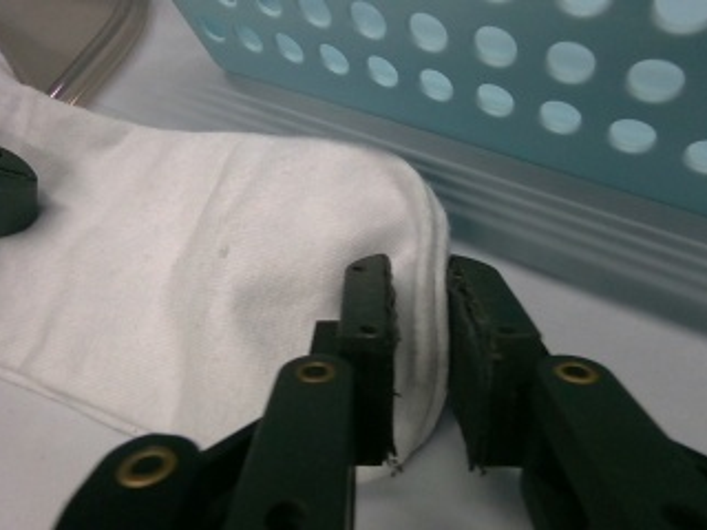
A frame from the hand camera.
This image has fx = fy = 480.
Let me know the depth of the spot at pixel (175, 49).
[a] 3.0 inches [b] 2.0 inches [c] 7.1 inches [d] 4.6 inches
c
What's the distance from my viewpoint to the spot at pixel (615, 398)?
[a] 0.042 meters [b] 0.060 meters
b
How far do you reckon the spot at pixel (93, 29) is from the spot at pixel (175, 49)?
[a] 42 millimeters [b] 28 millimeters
a
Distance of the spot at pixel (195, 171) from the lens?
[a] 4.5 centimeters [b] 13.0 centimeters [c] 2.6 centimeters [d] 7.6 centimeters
b
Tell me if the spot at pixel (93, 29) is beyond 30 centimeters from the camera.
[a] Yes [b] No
b
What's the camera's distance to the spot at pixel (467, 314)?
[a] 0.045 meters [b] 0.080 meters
b
